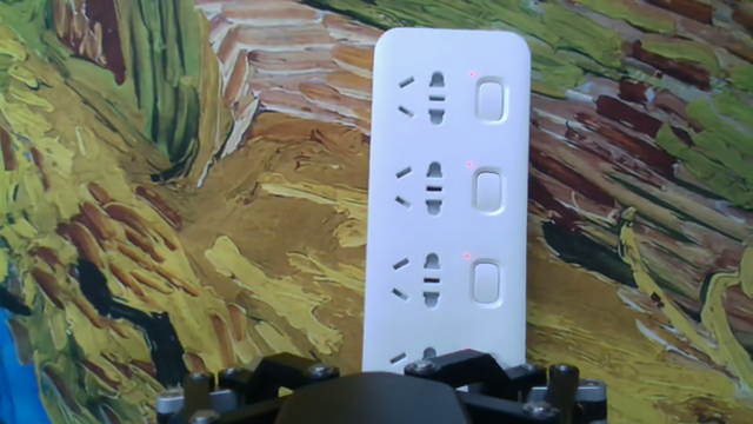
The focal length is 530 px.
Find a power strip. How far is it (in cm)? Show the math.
Location: (447, 201)
Edges: (369, 200), (526, 202)
Apparent span = √((526 - 369)² + (202 - 200)²) = 157 px
Real span ≈ 7.3 cm
Distance from the camera = focal length × real span / apparent span = 530 × 7.3 / 157 = 24.6 cm
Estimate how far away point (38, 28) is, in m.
0.271
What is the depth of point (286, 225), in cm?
26.8
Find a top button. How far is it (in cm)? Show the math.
Location: (488, 100)
Edges: (490, 81), (490, 119)
Apparent span = 119 - 81 = 38 px
Real span ≈ 1.8 cm
Distance from the camera = focal length × real span / apparent span = 530 × 1.8 / 38 = 25.1 cm
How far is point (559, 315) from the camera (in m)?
0.270
